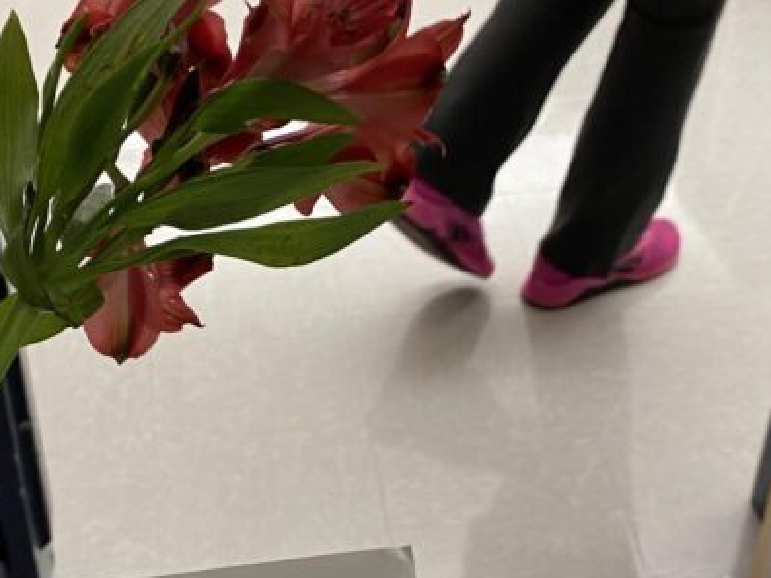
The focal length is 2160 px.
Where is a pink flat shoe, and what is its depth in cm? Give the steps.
Location: (618, 279)
Edges: (524, 300), (680, 244)
Span in the image = sqrt((680 - 524)^2 + (300 - 244)^2) = 166 px
Actual span: about 21.5 cm
Distance = focal length * actual span / span in the image = 2160 * 21.5 / 166 = 279.8 cm
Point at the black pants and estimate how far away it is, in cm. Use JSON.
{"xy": [633, 71], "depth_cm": 250.9}
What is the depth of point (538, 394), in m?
2.653
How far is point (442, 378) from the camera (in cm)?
269.0
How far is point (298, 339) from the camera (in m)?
2.778
